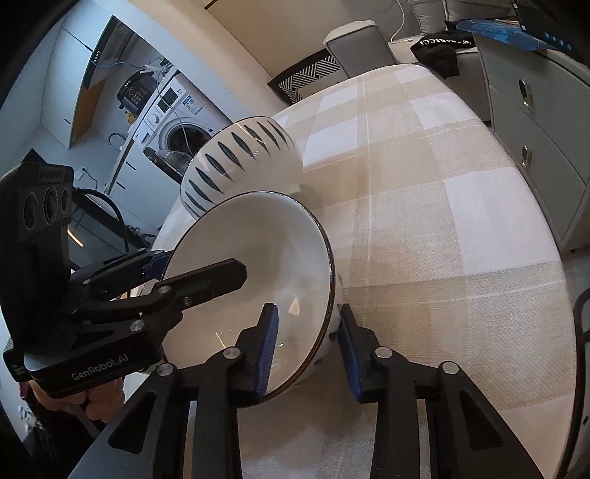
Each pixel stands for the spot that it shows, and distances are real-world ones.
Length of the straight line joining the spot at pixel (479, 170) and the spot at pixel (220, 383)?
Best guess: 19 centimeters.
Compute the depth of the spot at pixel (479, 170) in camera coordinates.
Its depth is about 12 centimeters.
Judging by depth only, is the spot at pixel (259, 109) nearer to the viewer than the spot at pixel (253, 209)? Answer yes or no.
no
Compute the depth of the spot at pixel (454, 295) in camera coordinates.
Roughly 10 centimeters from the viewpoint.
Which object, the spot at pixel (220, 383) or the spot at pixel (301, 213), has more distance to the camera?
That's the spot at pixel (301, 213).
What depth does the camera see the spot at pixel (332, 368) at?
That's 12 centimeters.
How far are the spot at pixel (301, 213) and the spot at pixel (259, 109) from each other?
~120 centimeters
